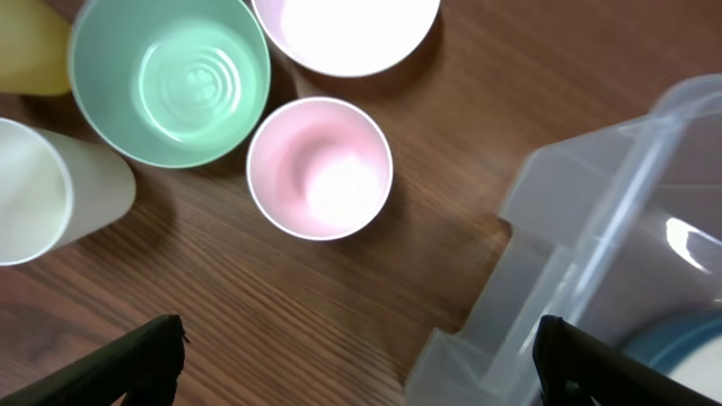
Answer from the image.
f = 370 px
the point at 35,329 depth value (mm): 274
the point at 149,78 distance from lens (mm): 262
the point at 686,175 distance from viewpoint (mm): 291
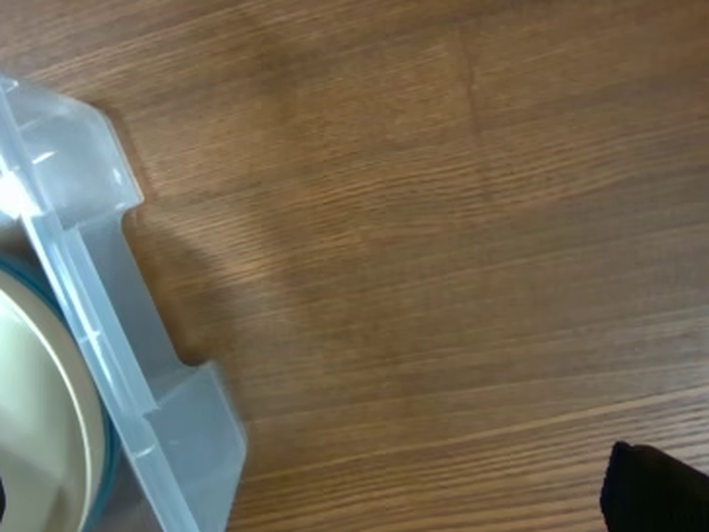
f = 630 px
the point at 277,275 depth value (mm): 367
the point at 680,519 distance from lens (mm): 81
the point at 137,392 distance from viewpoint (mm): 252
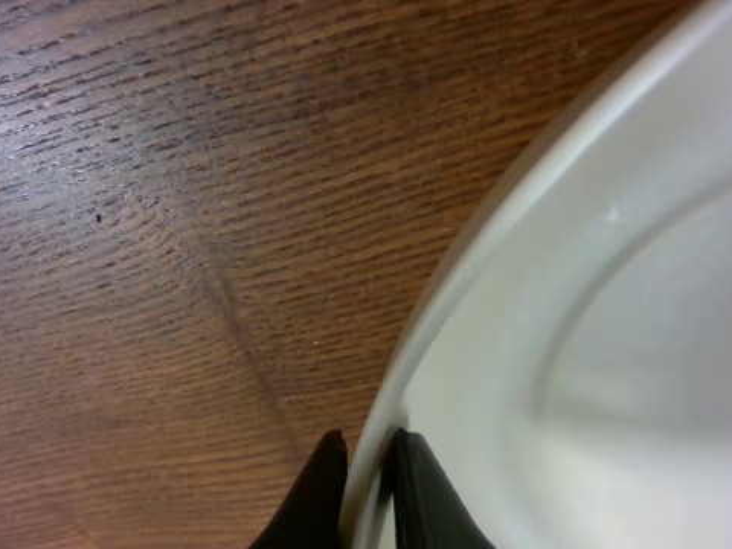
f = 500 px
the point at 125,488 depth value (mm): 138
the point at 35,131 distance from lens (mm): 93
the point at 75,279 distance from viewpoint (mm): 108
